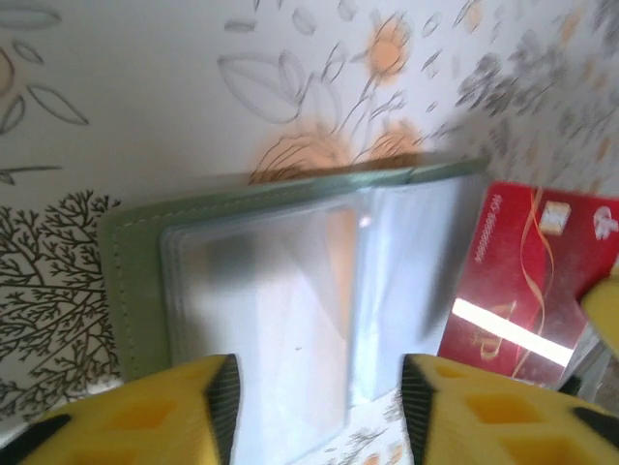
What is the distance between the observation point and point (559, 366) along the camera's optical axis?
0.516 ft

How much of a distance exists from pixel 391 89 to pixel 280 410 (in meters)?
0.12

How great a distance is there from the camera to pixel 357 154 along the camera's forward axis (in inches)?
4.90

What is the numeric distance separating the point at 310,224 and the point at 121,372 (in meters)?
0.06

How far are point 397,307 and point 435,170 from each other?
59 mm

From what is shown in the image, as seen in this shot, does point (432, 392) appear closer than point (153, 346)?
Yes

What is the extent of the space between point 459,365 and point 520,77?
6.11 inches

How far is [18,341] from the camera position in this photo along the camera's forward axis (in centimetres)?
7.9

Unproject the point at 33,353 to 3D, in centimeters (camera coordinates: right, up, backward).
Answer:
(-6.1, -2.6, -8.1)

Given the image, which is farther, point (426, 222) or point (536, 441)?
point (426, 222)

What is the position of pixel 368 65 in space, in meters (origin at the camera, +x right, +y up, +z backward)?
(0.017, 0.052, -0.116)

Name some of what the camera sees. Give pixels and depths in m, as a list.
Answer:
- red card [522, 291]: 0.149 m

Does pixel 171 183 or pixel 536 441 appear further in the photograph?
pixel 171 183

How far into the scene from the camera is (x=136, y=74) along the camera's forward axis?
0.08m

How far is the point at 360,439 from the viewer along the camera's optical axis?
0.602ft

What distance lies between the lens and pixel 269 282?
0.362 ft

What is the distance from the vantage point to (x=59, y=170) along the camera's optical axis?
74 millimetres

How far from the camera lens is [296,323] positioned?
4.77 inches
